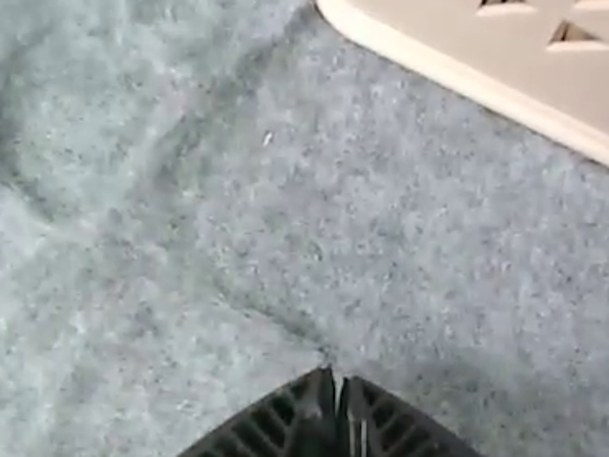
Q1. Based on this photo, what's the distance between the surface at (388, 279) and the surface at (273, 358)? No need to be exact.
A1. Going straight from the surface at (388, 279) to the surface at (273, 358) covers 1 inch.

Q2. Based on this photo, what's the distance between the surface at (210, 340) and the surface at (32, 10)? No need to be exact.
A2. Going straight from the surface at (210, 340) to the surface at (32, 10) covers 3 inches.

Q3. Based on this photo, what's the distance between the surface at (362, 337) and the surface at (155, 58)? No need to be exact.
A3. Going straight from the surface at (362, 337) to the surface at (155, 58) covers 3 inches.

Q4. Is distance camera to the surface at (210, 340) smaller than 3 inches? (Y/N)
A4. N

